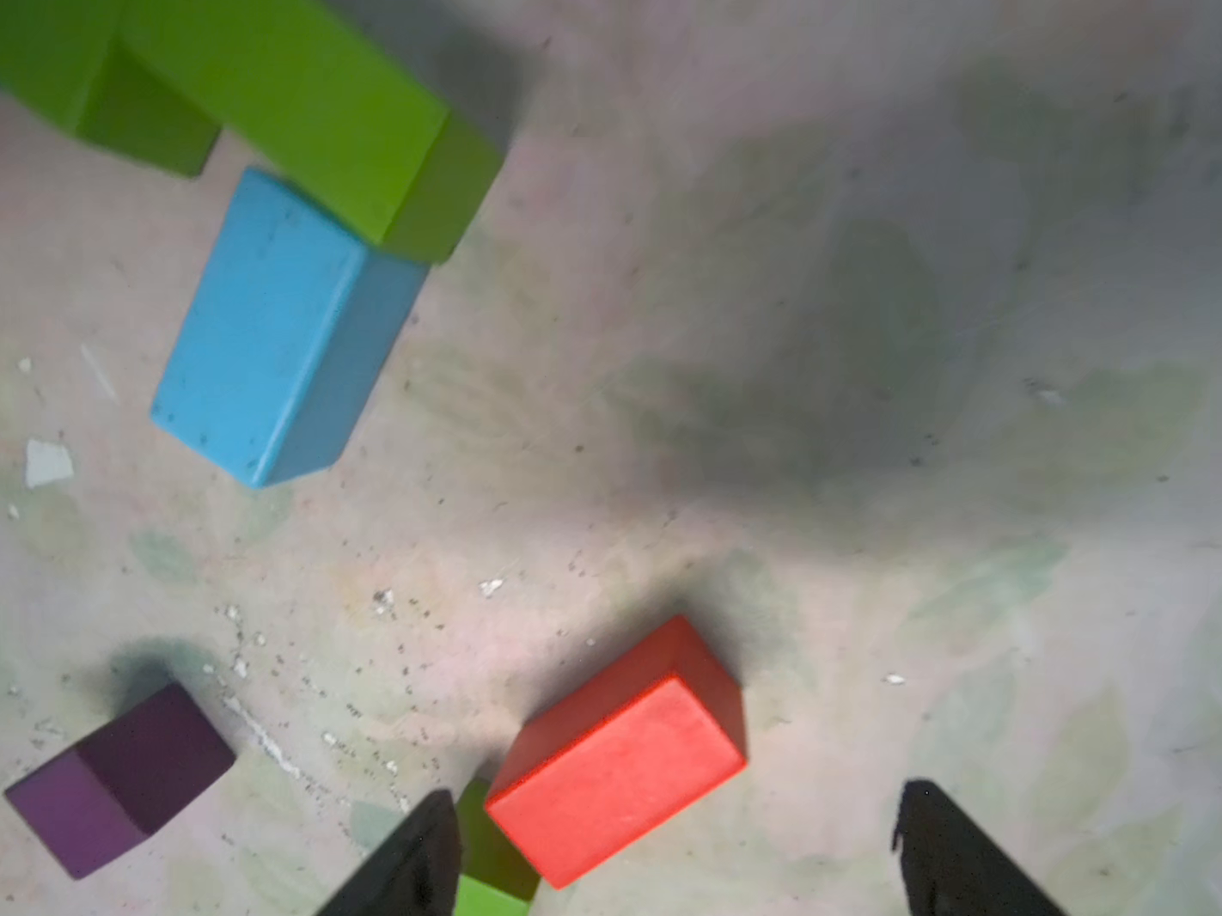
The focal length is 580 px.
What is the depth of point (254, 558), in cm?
16.6
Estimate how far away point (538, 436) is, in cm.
15.4
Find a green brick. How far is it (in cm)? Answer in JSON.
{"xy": [227, 24], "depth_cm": 11.2}
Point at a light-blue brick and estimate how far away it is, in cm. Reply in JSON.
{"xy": [302, 303], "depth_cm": 12.4}
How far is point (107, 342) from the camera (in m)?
0.156
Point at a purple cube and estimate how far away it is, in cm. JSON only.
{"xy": [95, 801], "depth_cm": 14.9}
